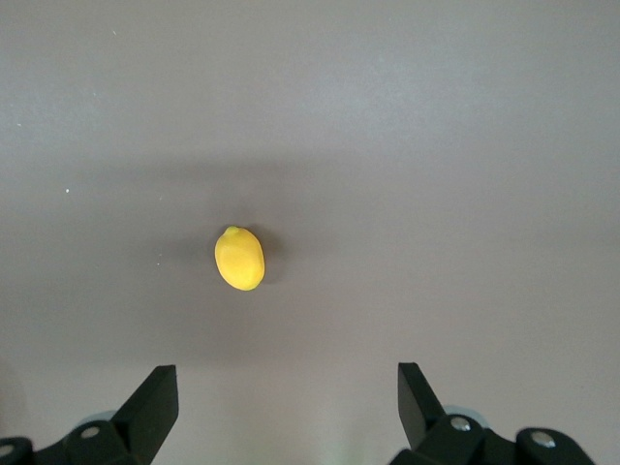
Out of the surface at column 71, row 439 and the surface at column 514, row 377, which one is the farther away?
surface at column 514, row 377
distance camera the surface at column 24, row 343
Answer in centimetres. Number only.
59.6
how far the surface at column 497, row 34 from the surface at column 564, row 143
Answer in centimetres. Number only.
16.9
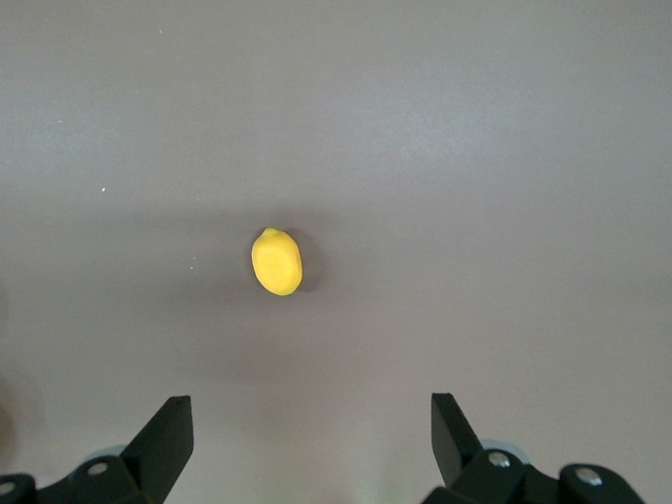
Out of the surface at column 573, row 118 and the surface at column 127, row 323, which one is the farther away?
surface at column 127, row 323
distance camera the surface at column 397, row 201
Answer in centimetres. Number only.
54.4
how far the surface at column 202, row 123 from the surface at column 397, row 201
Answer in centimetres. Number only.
27.7
